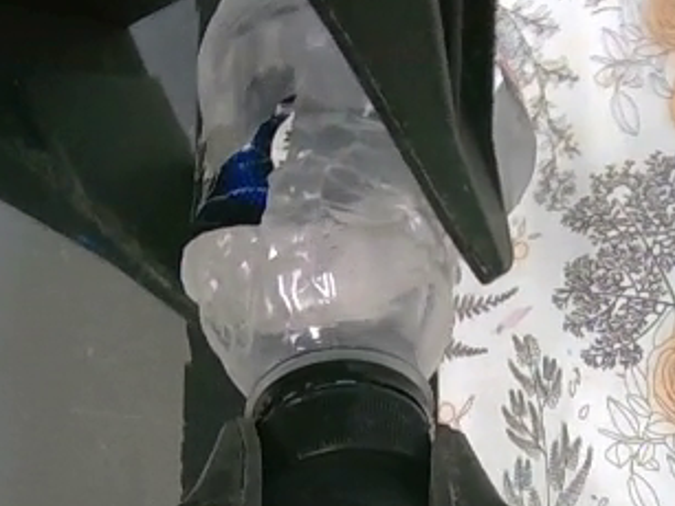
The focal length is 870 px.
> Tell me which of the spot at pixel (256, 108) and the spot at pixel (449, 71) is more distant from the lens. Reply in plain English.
Given the spot at pixel (256, 108) and the spot at pixel (449, 71), the farther one from the lens is the spot at pixel (256, 108).
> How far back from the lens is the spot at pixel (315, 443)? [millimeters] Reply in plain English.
The spot at pixel (315, 443) has a depth from the camera of 131 millimeters.
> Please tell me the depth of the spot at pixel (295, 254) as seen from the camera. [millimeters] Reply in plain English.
The z-distance from the camera to the spot at pixel (295, 254) is 151 millimeters.
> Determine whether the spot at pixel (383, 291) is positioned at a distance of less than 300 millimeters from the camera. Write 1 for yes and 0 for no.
1
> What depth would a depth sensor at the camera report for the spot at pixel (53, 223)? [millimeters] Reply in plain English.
In camera coordinates, the spot at pixel (53, 223) has a depth of 169 millimeters.
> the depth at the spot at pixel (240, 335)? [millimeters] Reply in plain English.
Relative to the camera, the spot at pixel (240, 335) sits at a depth of 155 millimeters.
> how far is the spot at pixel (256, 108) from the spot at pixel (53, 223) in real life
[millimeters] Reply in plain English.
A straight line from the spot at pixel (53, 223) to the spot at pixel (256, 108) would be 45 millimeters long.
